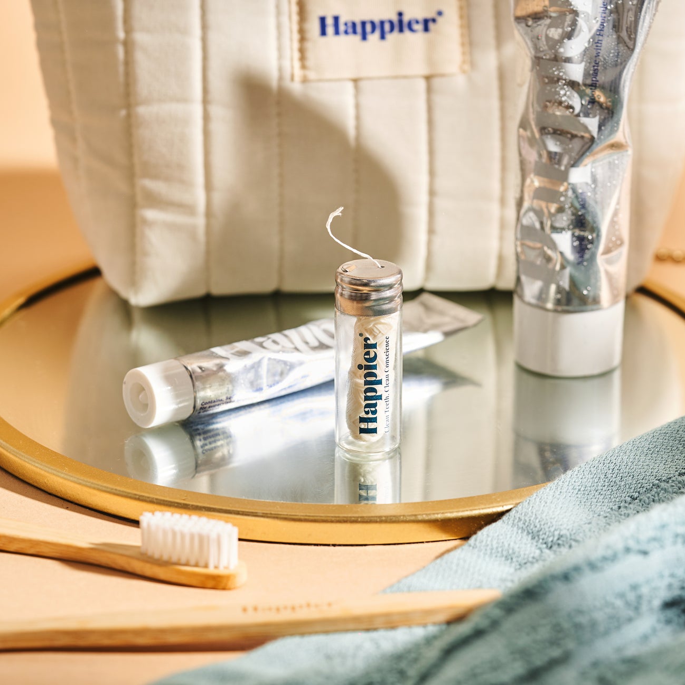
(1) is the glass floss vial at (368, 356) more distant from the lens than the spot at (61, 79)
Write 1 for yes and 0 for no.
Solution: 0
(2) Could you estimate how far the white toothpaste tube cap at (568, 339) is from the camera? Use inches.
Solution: 22.0 inches.
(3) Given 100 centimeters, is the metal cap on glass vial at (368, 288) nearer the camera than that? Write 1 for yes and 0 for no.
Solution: 1
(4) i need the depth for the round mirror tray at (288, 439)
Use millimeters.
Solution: 523 millimeters.
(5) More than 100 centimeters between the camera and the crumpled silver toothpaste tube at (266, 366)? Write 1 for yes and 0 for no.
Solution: 0
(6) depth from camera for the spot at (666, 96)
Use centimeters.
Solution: 59.4 centimeters.
